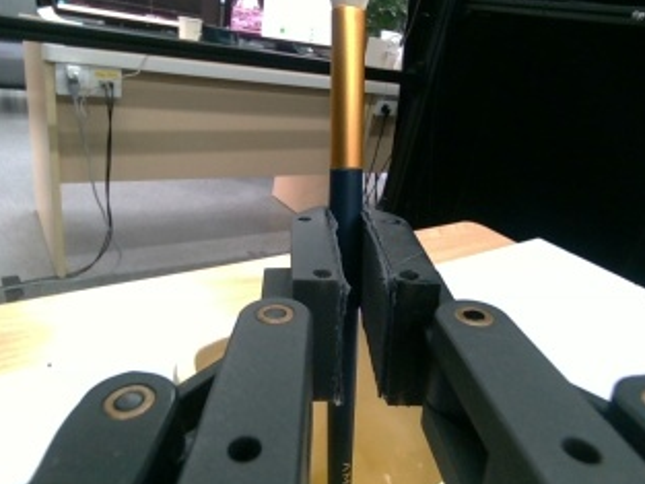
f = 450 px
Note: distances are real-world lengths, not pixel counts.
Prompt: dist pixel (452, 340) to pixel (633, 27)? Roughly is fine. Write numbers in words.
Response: one hundred thirty-one centimetres

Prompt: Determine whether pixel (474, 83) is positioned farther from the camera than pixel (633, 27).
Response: yep

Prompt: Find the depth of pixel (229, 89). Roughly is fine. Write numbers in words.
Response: one hundred fifty-one centimetres

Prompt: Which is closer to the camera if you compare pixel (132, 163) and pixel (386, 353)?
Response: pixel (386, 353)

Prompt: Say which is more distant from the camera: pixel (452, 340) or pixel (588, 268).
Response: pixel (588, 268)

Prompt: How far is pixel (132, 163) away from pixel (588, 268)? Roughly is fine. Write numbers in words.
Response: one hundred thirty-one centimetres

